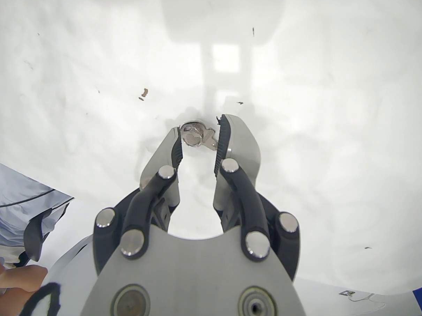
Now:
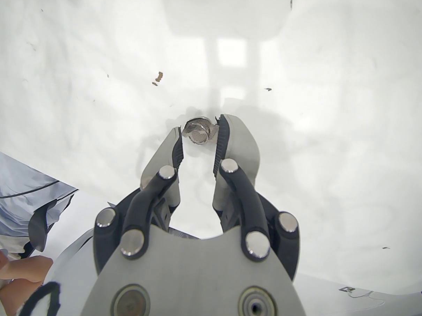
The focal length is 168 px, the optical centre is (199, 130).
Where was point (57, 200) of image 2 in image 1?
[52, 209]
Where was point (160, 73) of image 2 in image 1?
[145, 89]
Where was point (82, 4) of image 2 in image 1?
[75, 29]
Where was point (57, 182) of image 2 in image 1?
[52, 190]
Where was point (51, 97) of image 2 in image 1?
[47, 110]
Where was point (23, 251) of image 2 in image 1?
[18, 260]
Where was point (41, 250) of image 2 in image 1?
[36, 259]
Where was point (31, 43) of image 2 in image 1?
[28, 62]
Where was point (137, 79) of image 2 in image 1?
[126, 94]
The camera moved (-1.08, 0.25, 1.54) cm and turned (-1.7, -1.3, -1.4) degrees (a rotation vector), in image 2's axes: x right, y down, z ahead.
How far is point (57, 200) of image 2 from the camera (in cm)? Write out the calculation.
Match in image 1: (52, 209)
Lens distortion: too large to triangulate
Depth by eye ≈ 48.4 cm
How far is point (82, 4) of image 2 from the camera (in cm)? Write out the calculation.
Match in image 1: (75, 29)
Lens distortion: too large to triangulate
Depth by eye ≈ 10.6 cm
